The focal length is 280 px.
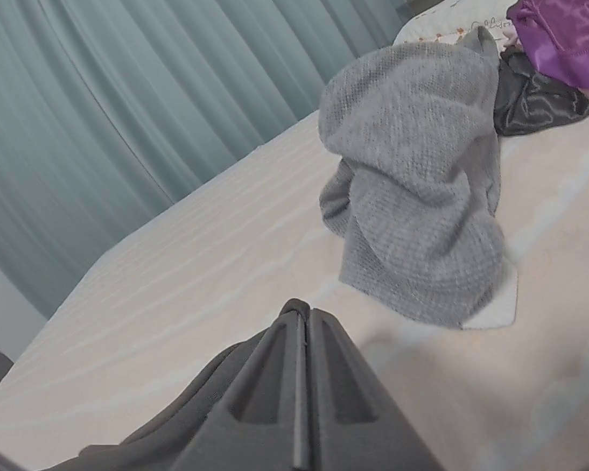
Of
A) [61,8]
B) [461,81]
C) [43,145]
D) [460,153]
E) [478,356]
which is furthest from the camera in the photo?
[43,145]

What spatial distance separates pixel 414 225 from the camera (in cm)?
12.6

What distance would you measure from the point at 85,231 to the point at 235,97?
1230 mm

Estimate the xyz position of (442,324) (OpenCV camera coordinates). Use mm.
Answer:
(77, 50, 138)

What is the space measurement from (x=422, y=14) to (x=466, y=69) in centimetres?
81.4

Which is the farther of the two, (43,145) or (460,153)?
(43,145)

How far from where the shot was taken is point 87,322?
1.645 ft

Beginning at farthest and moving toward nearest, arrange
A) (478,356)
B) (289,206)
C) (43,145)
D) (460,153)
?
(43,145) → (289,206) → (460,153) → (478,356)

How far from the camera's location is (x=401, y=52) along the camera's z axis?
7.42 inches

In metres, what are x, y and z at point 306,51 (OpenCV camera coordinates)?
(0.053, -0.842, 1.106)

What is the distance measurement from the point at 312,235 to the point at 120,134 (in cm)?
137.6

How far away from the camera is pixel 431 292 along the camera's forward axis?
12.0cm

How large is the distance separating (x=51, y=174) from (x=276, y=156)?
150.2 cm

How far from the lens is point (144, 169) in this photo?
1.31 metres

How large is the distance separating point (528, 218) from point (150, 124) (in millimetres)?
1449

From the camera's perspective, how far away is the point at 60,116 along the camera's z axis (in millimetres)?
1128

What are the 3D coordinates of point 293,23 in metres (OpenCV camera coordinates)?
(-0.006, -0.956, 1.036)

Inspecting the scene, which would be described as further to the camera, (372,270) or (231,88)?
(231,88)

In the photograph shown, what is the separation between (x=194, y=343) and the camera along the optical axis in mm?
256

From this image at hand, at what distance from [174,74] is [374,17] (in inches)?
40.61

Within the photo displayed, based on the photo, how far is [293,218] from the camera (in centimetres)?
34.7

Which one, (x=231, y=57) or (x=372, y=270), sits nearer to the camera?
(x=372, y=270)

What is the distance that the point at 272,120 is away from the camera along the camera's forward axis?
4.081 feet
